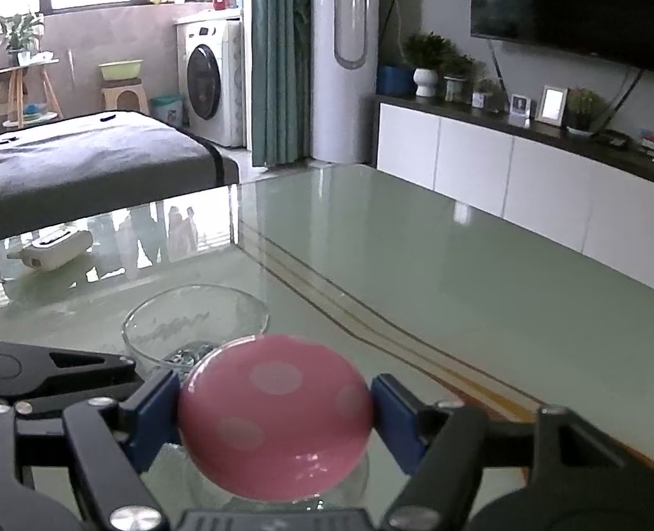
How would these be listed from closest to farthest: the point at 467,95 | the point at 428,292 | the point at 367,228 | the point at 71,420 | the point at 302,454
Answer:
the point at 71,420, the point at 302,454, the point at 428,292, the point at 367,228, the point at 467,95

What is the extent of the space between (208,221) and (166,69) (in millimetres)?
2988

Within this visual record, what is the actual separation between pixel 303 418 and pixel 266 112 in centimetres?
265.8

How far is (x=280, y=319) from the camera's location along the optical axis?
455 millimetres

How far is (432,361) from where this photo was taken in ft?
1.334

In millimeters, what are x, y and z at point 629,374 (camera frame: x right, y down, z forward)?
(294, 100, 383)

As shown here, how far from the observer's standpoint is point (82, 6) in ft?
8.615

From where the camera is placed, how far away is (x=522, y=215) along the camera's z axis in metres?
1.747

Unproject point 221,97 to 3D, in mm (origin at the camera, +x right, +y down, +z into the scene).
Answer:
(-629, -1039, 2749)

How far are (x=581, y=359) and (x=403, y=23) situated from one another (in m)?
2.606

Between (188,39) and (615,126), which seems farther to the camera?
(188,39)

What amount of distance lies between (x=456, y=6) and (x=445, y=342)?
2.346 metres

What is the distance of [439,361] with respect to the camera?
0.405 m

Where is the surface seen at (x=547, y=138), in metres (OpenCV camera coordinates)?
(0.842, -0.478, 1.624)

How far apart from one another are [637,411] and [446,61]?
2.277 m

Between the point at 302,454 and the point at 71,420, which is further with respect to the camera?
the point at 302,454

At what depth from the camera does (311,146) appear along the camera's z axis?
106.63 inches

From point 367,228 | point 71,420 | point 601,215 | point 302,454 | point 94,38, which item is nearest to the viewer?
point 71,420

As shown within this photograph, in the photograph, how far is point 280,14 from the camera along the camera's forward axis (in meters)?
2.442

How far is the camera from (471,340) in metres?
0.435

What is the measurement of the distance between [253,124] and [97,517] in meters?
2.657

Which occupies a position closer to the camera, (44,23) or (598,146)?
(598,146)

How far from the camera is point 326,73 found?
2.492 m
